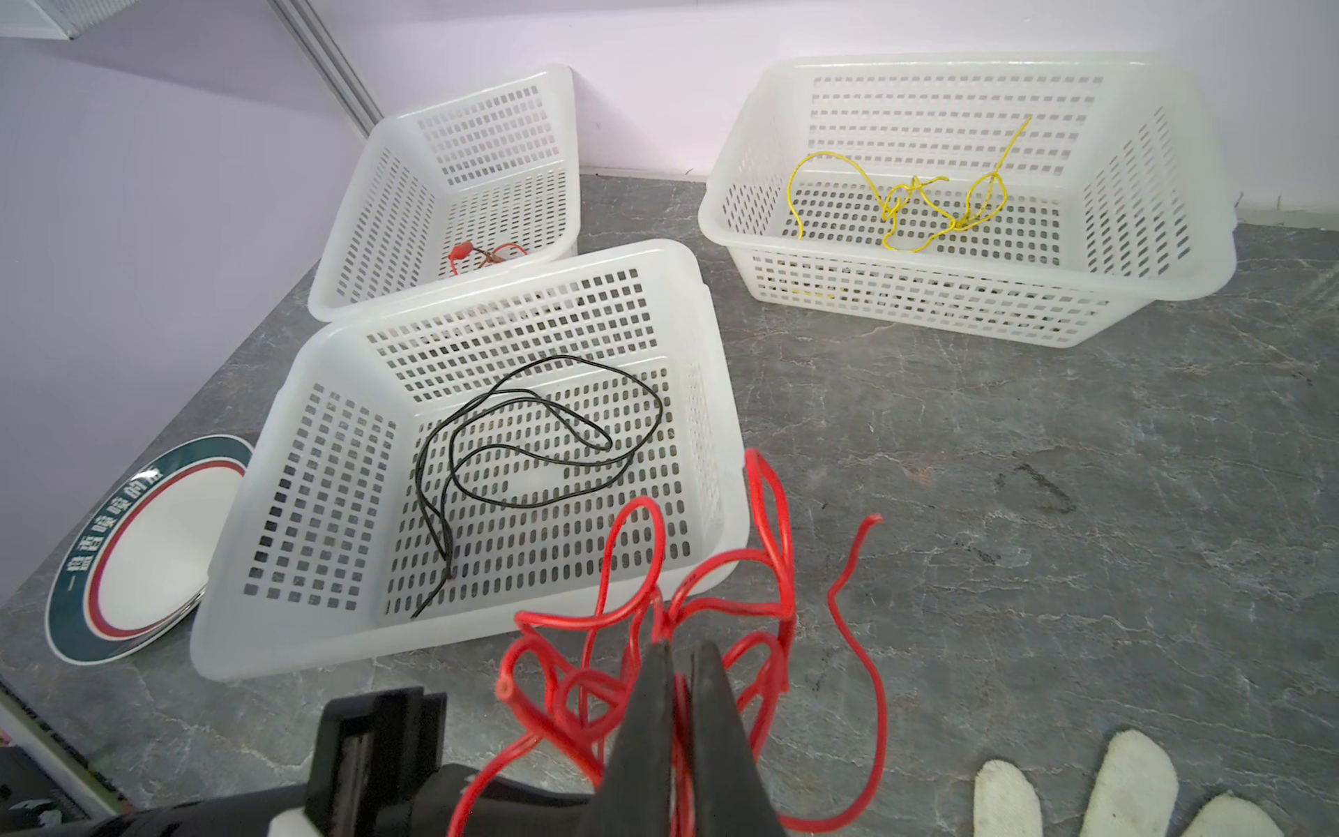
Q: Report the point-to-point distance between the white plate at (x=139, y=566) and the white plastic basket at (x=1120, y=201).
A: 0.925 meters
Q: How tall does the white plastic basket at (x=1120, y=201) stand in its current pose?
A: 0.106 meters
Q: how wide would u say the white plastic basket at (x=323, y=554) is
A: 0.350 meters
